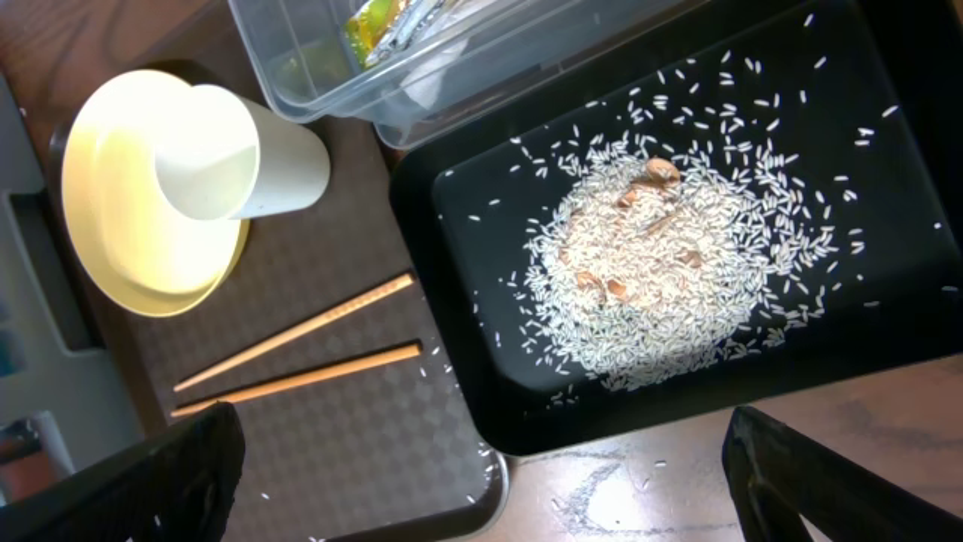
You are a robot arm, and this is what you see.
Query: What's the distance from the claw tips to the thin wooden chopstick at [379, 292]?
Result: About 9.8in.
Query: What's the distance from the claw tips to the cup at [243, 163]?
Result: About 10.6in.
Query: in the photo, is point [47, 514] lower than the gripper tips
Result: Yes.
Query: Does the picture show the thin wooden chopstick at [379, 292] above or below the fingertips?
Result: Above.
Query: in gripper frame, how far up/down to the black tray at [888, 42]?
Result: 2.9in up.
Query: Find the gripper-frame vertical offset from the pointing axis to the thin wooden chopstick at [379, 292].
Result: 3.3in down.
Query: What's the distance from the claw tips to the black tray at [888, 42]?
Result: About 11.1in.
